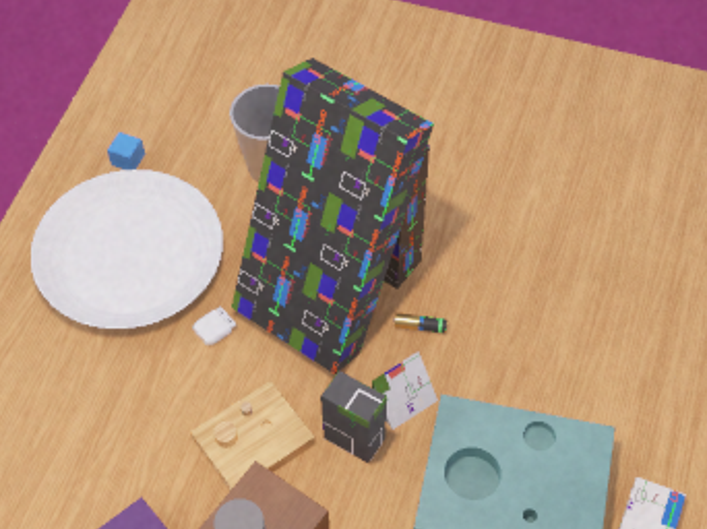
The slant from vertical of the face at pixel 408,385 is 36°.
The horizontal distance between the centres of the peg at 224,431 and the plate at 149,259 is 0.23 m.
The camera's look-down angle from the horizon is 56°.
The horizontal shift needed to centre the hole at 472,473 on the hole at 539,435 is 0.07 m.
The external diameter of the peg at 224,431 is 0.02 m.
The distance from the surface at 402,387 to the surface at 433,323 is 0.08 m.
